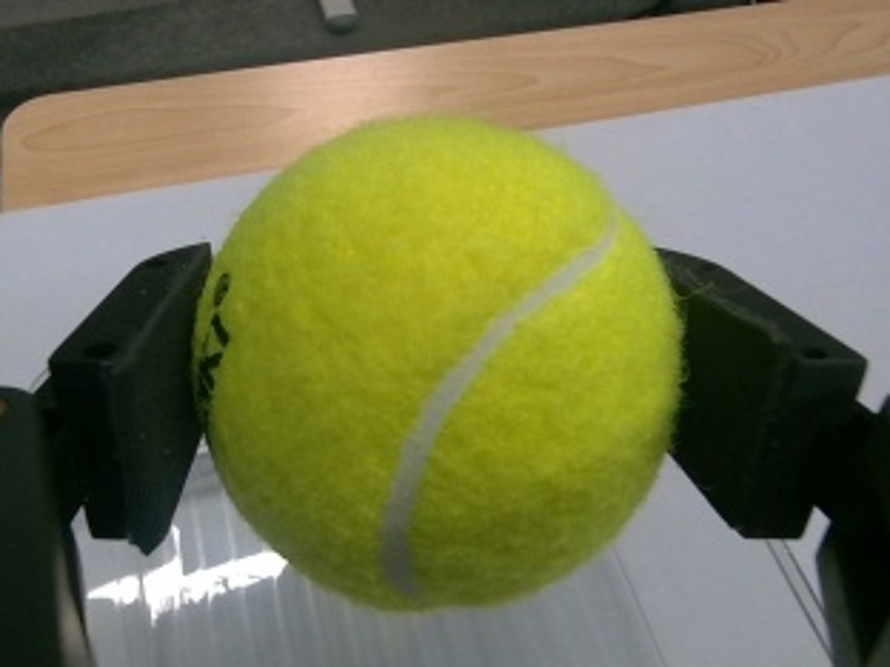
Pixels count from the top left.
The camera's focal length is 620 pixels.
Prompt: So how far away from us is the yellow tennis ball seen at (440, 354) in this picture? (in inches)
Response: about 2.1 in

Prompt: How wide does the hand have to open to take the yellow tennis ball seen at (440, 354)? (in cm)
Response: about 5.0 cm

